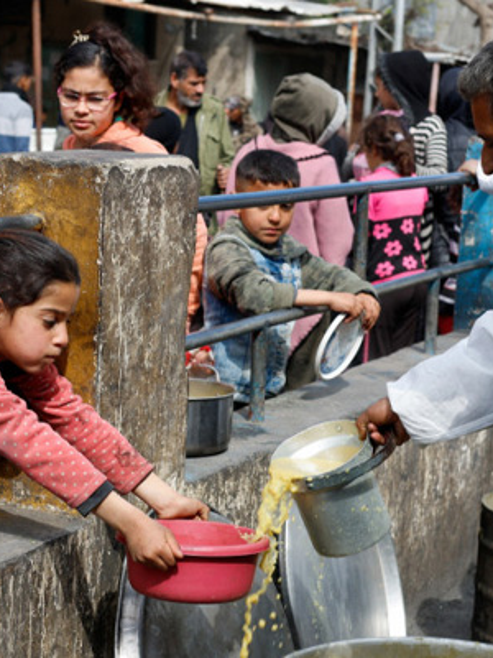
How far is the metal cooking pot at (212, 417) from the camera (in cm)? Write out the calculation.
Edge pixels: (211, 379), (207, 456)
Physical size ≈ 22.7 cm
Size in pixels = sqrt((211 - 207)^2 + (456 - 379)^2) = 77 px
Focal length ≈ 1250 px
Depth = focal length * physical size / size in pixels = 1250 * 22.7 / 77 = 368.5 cm
